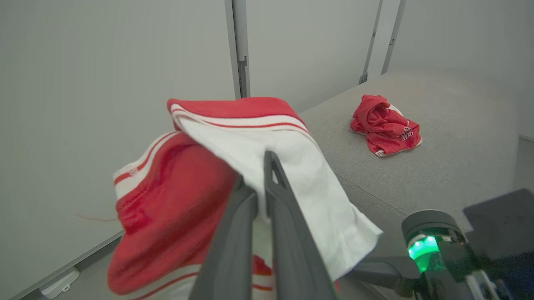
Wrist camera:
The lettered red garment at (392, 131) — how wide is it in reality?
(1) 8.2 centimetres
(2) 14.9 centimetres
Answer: (2)
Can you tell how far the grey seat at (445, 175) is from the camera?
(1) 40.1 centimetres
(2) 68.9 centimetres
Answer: (1)
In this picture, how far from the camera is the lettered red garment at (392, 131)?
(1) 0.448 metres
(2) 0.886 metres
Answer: (1)
